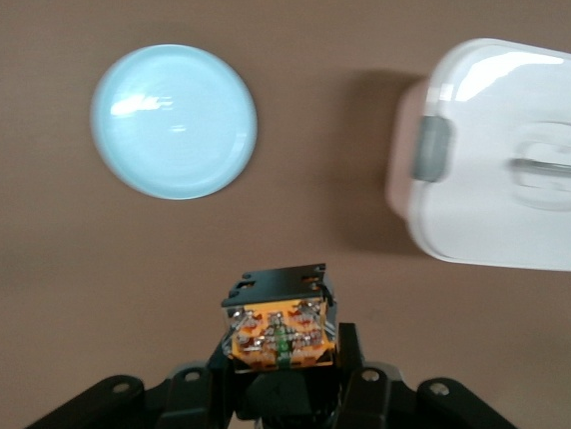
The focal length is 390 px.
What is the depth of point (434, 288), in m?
0.606
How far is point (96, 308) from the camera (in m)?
0.514
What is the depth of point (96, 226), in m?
0.494
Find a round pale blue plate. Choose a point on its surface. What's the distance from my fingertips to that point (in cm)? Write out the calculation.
Where the fingertips would meet: at (291, 357), depth ≈ 16.4 cm
Round pale blue plate: at (174, 117), depth ≈ 48.4 cm
Forward = object depth - fingertip depth = 48.4 - 16.4 = 32.0 cm
Right of the fingertips ≈ -16.7 cm
Down from the fingertips ≈ -18.0 cm
Straight-line distance = √(forward² + right² + down²) = √(32.0² + (-16.7)² + (-18.0)²) = 40.3 cm
